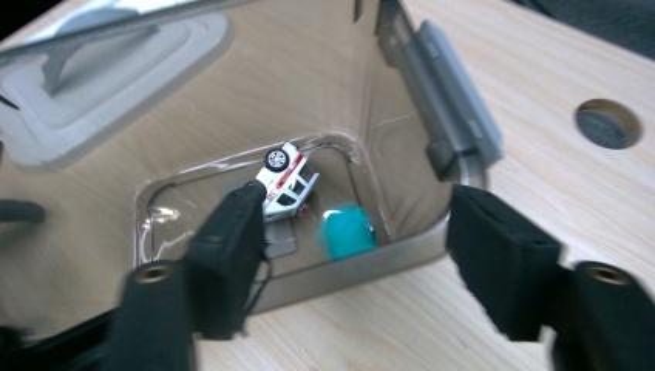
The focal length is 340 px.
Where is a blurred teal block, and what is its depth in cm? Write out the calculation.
Pixel: (346, 234)
Edges: (321, 239), (371, 222)
Apparent size = sqrt((371 - 321)^2 + (239 - 222)^2) = 53 px
Actual size ≈ 3.9 cm
Distance = focal length * actual size / apparent size = 340 * 3.9 / 53 = 25.0 cm
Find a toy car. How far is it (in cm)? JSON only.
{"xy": [285, 181], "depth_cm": 23.0}
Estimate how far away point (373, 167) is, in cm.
27.3
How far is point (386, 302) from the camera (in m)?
0.23
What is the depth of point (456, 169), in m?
0.13
